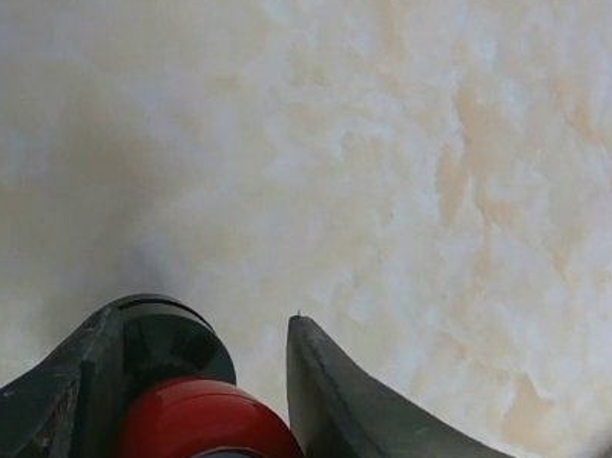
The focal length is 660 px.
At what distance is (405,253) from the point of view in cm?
24.6

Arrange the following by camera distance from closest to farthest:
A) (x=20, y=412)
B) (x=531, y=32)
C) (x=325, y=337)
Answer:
(x=20, y=412)
(x=325, y=337)
(x=531, y=32)

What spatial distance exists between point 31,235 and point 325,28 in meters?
0.112

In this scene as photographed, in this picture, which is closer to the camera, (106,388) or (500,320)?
(106,388)

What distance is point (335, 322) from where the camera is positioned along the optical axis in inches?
9.15

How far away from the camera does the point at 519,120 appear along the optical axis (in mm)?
269

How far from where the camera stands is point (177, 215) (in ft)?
0.638

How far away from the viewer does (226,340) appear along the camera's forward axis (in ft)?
0.685

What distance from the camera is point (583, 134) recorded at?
11.45 inches

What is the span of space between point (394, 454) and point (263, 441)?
0.039 m

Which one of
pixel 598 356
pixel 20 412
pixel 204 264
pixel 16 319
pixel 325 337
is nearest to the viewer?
pixel 20 412

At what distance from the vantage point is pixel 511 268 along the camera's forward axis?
278mm

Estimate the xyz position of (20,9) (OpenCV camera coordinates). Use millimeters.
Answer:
(-74, -57, 163)

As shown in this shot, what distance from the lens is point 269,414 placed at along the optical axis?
11.3 centimetres

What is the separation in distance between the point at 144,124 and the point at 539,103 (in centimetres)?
16.2

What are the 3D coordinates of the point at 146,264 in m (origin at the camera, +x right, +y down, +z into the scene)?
(-0.047, 0.010, 0.191)

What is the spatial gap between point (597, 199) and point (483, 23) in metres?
0.098

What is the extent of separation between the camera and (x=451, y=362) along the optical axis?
0.874 feet

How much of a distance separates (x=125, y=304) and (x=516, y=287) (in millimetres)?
171

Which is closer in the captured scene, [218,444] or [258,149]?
[218,444]

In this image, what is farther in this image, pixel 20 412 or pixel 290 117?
pixel 290 117

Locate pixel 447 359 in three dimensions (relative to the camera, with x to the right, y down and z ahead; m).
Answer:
(0.053, 0.050, 0.265)

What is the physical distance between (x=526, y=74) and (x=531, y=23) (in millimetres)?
19
